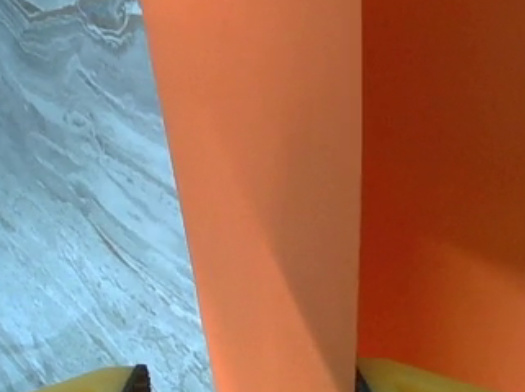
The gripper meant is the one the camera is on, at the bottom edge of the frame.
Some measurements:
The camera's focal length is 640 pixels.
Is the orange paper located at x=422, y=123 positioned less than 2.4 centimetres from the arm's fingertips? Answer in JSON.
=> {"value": false}
